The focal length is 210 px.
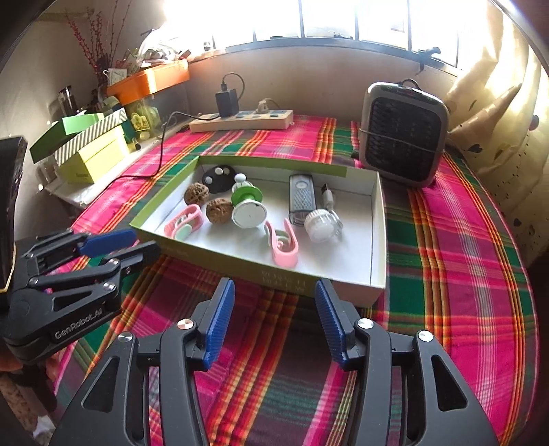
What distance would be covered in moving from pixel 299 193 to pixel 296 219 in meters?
0.029

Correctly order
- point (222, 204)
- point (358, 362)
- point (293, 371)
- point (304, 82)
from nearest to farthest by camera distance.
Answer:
point (358, 362)
point (293, 371)
point (222, 204)
point (304, 82)

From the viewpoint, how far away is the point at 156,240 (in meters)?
0.180

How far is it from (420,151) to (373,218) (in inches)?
4.43

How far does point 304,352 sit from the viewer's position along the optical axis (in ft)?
0.429

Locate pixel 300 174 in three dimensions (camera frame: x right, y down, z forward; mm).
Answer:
(32, -64, 235)

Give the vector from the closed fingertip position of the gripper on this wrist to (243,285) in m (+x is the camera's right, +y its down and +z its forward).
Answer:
(-0.026, 0.010, 0.043)

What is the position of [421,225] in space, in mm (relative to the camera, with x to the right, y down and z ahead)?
(170, -5, 200)

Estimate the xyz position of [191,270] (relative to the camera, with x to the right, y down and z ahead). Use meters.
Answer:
(-0.076, 0.038, 0.186)

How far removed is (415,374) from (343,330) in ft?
0.115

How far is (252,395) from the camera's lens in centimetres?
11.1

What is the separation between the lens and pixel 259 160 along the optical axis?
252 mm

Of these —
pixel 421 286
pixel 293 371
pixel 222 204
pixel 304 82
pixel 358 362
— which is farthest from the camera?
pixel 304 82

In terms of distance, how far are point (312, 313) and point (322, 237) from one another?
6.8 centimetres

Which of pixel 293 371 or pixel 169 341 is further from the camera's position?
pixel 293 371

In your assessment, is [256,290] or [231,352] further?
[256,290]

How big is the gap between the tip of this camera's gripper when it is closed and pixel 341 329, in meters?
0.061

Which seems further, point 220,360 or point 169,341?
point 220,360

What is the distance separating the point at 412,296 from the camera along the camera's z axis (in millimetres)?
146

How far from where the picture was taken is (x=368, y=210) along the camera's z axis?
21.8cm

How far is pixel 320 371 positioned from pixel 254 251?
0.119 metres

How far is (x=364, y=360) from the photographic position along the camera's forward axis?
6.1cm

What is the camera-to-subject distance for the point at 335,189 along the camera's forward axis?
24.4 centimetres

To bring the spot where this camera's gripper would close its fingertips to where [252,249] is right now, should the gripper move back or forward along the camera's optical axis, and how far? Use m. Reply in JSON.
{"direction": "forward", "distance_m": 0.067}

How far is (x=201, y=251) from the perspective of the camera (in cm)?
15.9

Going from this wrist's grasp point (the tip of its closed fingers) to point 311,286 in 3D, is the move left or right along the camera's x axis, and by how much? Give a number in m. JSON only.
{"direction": "right", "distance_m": 0.026}

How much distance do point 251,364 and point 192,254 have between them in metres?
0.101
